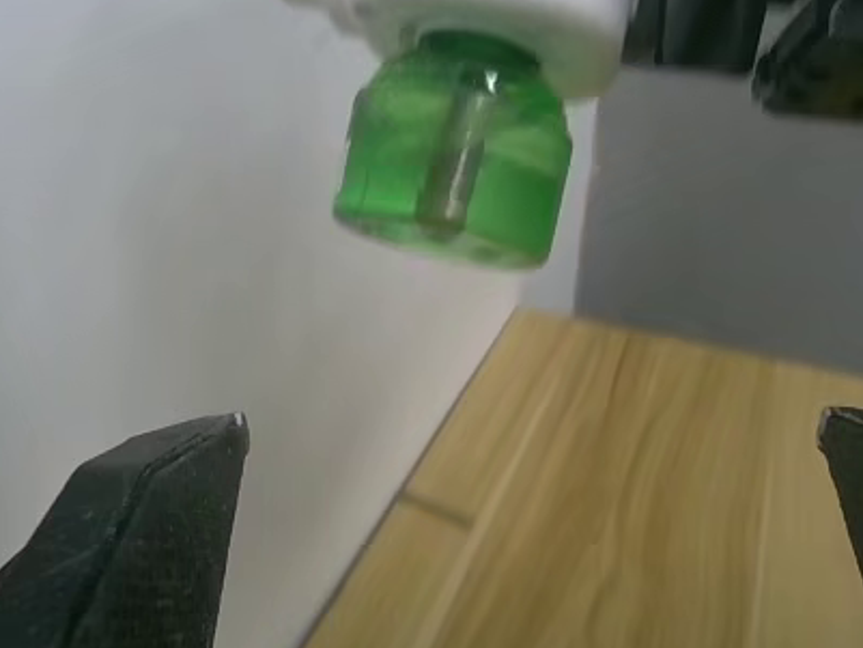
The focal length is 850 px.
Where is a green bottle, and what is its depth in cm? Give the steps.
Location: (459, 145)
Edges: (436, 255), (482, 38)
Apparent size = sqrt((482 - 436)**2 + (255 - 38)**2) = 222 px
Real size ~ 3.4 cm
Distance from the camera = focal length * real size / apparent size = 850 * 3.4 / 222 = 13.0 cm
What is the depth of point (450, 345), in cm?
51.1
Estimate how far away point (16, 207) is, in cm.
18.7
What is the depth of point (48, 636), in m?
0.060
